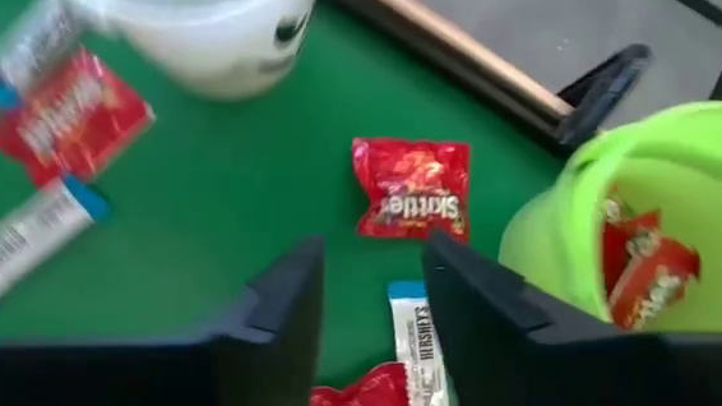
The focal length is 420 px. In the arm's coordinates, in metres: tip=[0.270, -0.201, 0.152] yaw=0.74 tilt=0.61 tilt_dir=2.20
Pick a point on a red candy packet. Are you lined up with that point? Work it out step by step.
Red candy packet: pixel (412, 171)
Going straight down, the gripper lands at: (335, 267)
Offset right in the picture ≈ 0.050 m
Offset up in the picture ≈ 0.062 m
Picture right, in the arm's axes = (cos(yaw), sin(yaw)) = (cos(0.74), sin(0.74)) = (0.738, 0.674)
Picture up, in the arm's axes = (-sin(yaw), cos(yaw)) = (-0.674, 0.738)
Move = offset right × picture right + offset up × picture up = 0.050 × (0.738, 0.674) + 0.062 × (-0.674, 0.738) = (-0.005, 0.079) m
Target = tip + move = (0.270, -0.201) + (-0.005, 0.079) = (0.265, -0.122) m
Length of the move = √((-0.005)² + 0.079²) = 0.079 m
Lined up (within 0.02 m)? 0.079 ≥ 0.02, so no
